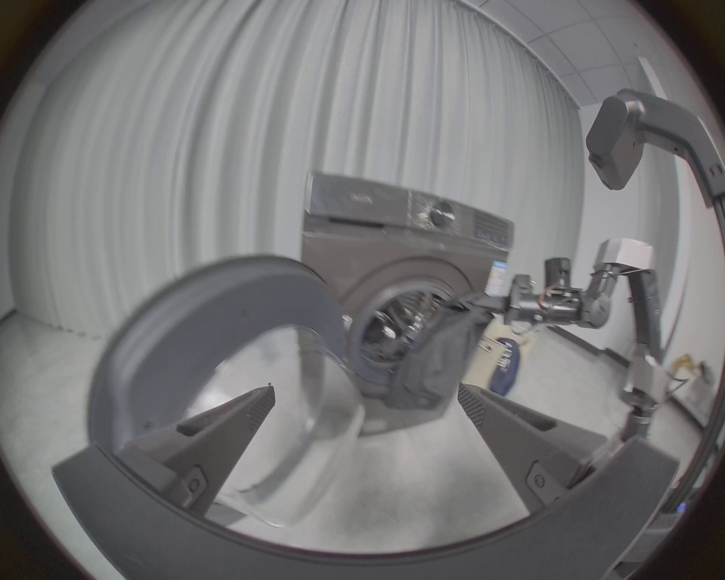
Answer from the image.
**Question:** What depth would a depth sensor at the camera report for the open door near <225, 324>, in m? A rough figure will do.
**Answer:** Looks like 0.15 metres.

**Question:** What depth would a depth sensor at the camera report for the surface at <367, 427>, in m? A rough figure will do.
**Answer:** Looks like 0.62 metres.

**Question:** What depth would a depth sensor at the camera report for the surface at <192, 316>, in m? A rough figure will do.
**Answer:** Looks like 0.12 metres.

**Question:** What depth would a depth sensor at the camera report for the surface at <511, 181>, in m? A rough figure will do.
**Answer:** Looks like 1.03 metres.

